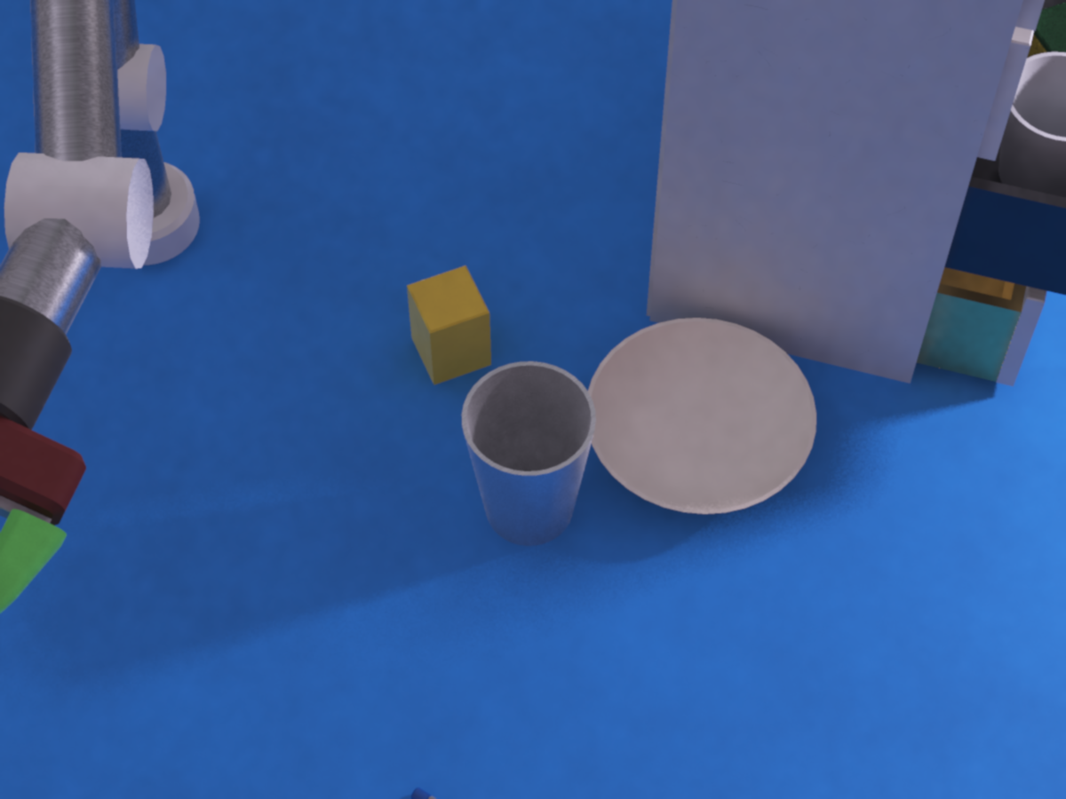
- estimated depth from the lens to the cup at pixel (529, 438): 1.31 m
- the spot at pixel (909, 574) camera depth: 1.30 m
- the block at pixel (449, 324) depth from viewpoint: 1.33 m
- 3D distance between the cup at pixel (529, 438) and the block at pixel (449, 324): 0.09 m
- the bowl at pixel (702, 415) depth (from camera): 1.36 m
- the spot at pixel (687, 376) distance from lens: 1.38 m
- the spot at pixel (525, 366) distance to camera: 1.25 m
